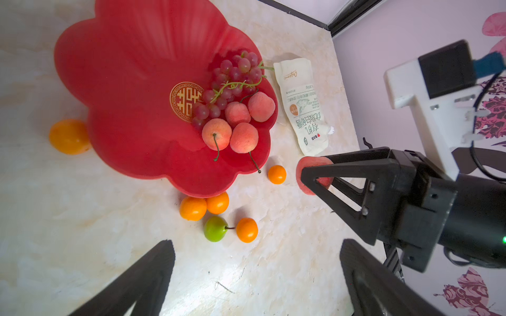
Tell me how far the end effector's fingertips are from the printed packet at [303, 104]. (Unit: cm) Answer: 37.6 cm
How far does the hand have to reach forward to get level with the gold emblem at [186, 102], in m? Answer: 0.202 m
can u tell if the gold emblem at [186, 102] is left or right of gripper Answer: left
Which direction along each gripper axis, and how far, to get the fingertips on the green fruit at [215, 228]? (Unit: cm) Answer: 5.1 cm to the left; 10.0 cm down; 10.3 cm forward
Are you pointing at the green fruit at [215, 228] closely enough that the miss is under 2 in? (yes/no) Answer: no
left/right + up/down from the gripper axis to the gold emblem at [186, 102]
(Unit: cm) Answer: 9.8 cm to the left; 3.1 cm up
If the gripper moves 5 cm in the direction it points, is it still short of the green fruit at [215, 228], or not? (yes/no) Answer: yes
